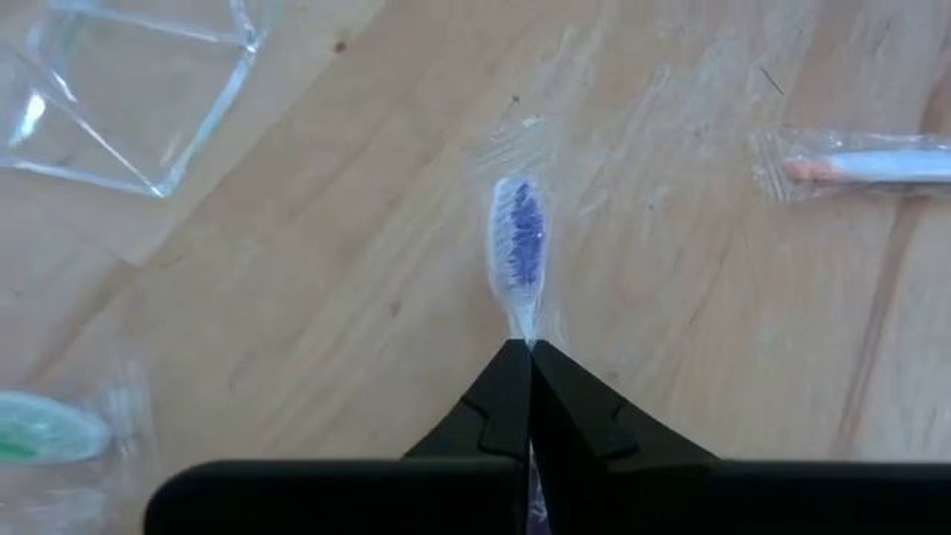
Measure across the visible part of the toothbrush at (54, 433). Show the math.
Physical span ≈ 1.4 cm
Edge pixels: (54, 400), (54, 462)
Span in pixels = 462 − 400 = 62 px
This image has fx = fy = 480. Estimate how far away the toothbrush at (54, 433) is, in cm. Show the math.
Distance = focal length × physical span ÷ span in pixels = 480 × 1.4 ÷ 62 = 10.8 cm
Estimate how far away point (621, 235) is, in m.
0.15
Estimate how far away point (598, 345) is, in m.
0.13
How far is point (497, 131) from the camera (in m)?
0.15
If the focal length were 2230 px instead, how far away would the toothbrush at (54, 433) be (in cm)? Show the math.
Distance = focal length × physical span ÷ span in pixels = 2230 × 1.4 ÷ 62 = 50.4 cm
